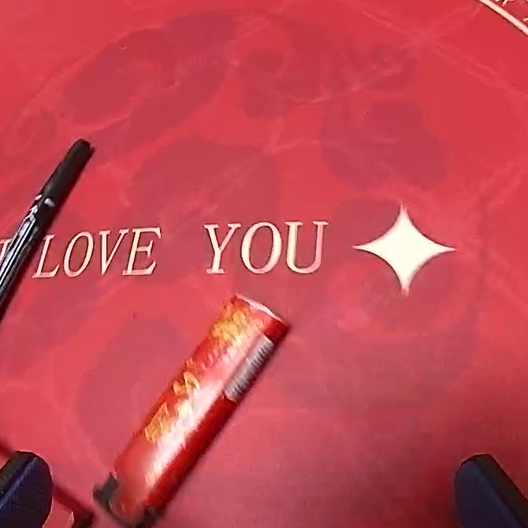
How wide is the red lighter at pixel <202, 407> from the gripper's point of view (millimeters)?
20 mm.
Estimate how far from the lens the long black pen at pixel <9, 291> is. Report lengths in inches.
7.3 in.
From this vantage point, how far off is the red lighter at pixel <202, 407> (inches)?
5.4 in.
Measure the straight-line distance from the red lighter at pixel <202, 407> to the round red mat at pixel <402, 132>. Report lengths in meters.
0.118 m.
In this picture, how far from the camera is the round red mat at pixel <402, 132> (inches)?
6.4 in.
